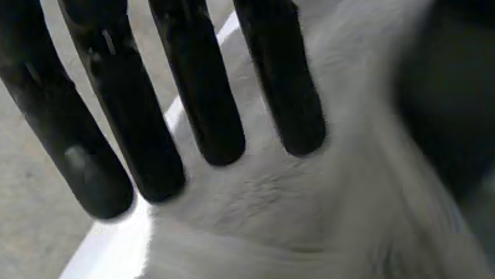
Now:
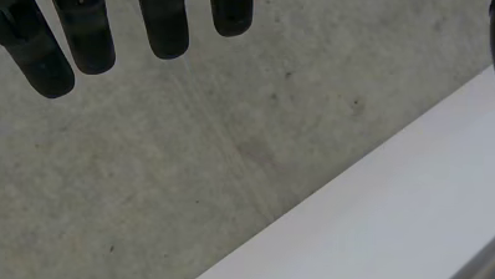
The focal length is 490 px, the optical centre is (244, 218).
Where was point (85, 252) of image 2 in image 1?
[0, 187]
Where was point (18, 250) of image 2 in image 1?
out of view
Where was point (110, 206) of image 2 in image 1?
[4, 131]
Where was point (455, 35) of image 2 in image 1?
out of view
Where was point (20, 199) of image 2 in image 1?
out of view
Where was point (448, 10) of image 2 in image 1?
out of view
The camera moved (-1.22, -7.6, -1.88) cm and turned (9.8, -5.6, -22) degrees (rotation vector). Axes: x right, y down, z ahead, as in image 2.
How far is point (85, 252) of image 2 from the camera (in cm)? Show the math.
Same point in image 1: (0, 187)
Lens distortion: small
Corrected for the turn = (0, 187) rotated by (-9.8, 5.6, 22) degrees = (71, 193)
Parallax in y = 193 − 252 = -59 px
Pixels from centre = 193 − 218 = -25 px
Depth = (focal length × move down − pixels from centre × move ahead) / parallax = (490 × (-7.6) − (-25) × (-1.88)) / (-59) = (-3724 − 47) / (-59) = -3771 / (-59) = 63.9 cm
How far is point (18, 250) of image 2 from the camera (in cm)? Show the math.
Same point in image 1: out of view, so can't triangulate
Depth by eye ≈ 60.9 cm
